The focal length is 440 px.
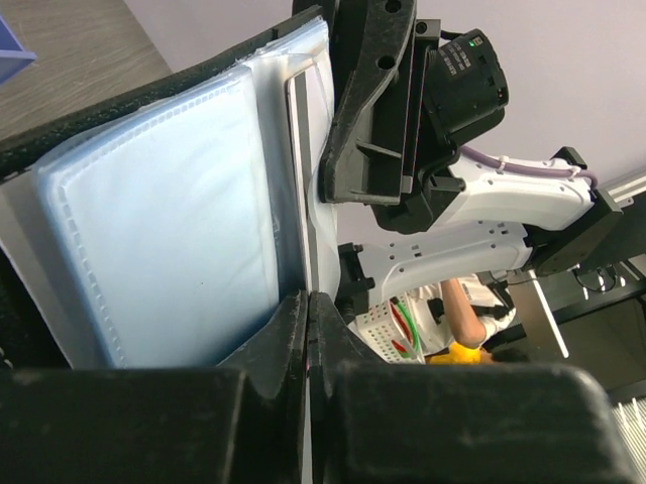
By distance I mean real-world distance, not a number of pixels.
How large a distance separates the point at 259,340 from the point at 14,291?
0.156ft

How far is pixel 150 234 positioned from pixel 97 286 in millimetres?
16

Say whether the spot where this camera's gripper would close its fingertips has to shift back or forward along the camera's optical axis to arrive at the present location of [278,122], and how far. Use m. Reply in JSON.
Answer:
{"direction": "back", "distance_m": 0.020}

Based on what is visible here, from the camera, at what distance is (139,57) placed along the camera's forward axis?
1.883ft

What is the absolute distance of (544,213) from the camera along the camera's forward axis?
438mm

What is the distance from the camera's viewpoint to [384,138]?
0.218m

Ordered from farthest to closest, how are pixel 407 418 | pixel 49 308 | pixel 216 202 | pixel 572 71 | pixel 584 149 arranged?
pixel 584 149 → pixel 572 71 → pixel 216 202 → pixel 49 308 → pixel 407 418

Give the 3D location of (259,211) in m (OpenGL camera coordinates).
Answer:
(-0.018, 0.009, -0.127)

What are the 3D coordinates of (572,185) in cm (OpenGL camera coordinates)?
(24.8, 5.7, -43.6)

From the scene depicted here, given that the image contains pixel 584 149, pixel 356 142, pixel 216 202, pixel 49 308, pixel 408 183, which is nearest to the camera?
pixel 49 308

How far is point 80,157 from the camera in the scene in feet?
0.254

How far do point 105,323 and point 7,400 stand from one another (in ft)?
0.200

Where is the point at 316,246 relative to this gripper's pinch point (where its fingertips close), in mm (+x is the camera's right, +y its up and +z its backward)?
(4, 17, -9)

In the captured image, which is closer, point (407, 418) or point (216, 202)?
point (407, 418)

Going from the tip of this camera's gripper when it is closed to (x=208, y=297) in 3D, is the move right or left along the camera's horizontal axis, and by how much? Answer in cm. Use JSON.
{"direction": "left", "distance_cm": 2.4}

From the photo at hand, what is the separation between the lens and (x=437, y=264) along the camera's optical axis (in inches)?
19.59

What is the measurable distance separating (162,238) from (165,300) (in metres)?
0.015

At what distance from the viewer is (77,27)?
18.35 inches

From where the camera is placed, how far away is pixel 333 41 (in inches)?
8.24

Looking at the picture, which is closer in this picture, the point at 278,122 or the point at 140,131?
the point at 140,131

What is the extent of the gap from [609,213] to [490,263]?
127 millimetres

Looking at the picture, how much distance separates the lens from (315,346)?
0.307 ft

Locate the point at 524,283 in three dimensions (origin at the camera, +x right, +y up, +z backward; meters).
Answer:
(0.477, -0.099, -1.040)

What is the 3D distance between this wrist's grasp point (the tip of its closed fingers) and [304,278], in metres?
0.006

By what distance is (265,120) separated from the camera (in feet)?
0.411

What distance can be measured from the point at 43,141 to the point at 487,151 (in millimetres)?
755

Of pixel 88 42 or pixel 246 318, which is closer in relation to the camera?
pixel 246 318
